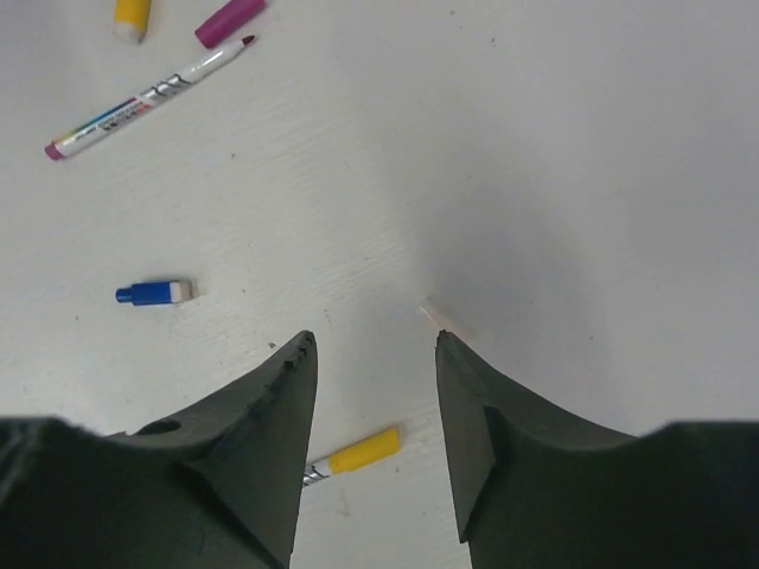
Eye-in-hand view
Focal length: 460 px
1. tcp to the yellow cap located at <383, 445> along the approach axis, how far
0.013 m
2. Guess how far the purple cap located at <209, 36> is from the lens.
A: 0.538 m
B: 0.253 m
B
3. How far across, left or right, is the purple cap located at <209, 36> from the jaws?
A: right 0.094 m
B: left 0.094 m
B
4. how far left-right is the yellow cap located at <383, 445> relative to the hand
Right 0.003 m
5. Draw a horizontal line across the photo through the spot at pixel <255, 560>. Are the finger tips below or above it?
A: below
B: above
B
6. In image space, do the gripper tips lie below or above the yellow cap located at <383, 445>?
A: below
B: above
B
